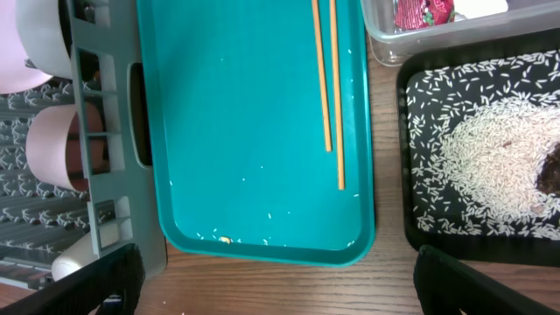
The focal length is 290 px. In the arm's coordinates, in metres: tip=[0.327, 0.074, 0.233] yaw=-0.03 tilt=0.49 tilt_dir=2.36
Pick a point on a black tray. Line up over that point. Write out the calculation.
Black tray: at (512, 249)
Where the gripper would land: (356, 168)
Error right in the picture ~ 0.144 m
Error up in the picture ~ -0.067 m
Picture right, in the arm's axes = (cos(yaw), sin(yaw)) = (cos(-0.03), sin(-0.03)) = (1.000, -0.030)
Picture up, in the arm's axes = (-sin(yaw), cos(yaw)) = (0.030, 1.000)
Move = error right * picture right + error up * picture up = 0.144 * (1.000, -0.030) + (-0.067) * (0.030, 1.000) = (0.142, -0.071) m
Target = tip + move = (0.327, 0.074) + (0.142, -0.071) = (0.469, 0.003) m
Distance to move = sqrt(0.142**2 + (-0.071)**2) = 0.159 m
Lined up before moving (within 0.02 m)? 0.159 >= 0.02, so no
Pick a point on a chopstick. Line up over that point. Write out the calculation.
Chopstick: at (321, 84)
Where the gripper would land: (356, 168)
Error right in the picture ~ -0.041 m
Error up in the picture ~ 0.093 m
Picture right, in the arm's axes = (cos(yaw), sin(yaw)) = (cos(-0.03), sin(-0.03)) = (1.000, -0.030)
Picture up, in the arm's axes = (-sin(yaw), cos(yaw)) = (0.030, 1.000)
Move = error right * picture right + error up * picture up = -0.041 * (1.000, -0.030) + 0.093 * (0.030, 1.000) = (-0.038, 0.094) m
Target = tip + move = (0.327, 0.074) + (-0.038, 0.094) = (0.289, 0.168) m
Distance to move = sqrt((-0.038)**2 + 0.094**2) = 0.101 m
Lined up before moving (within 0.02 m)? 0.101 >= 0.02, so no
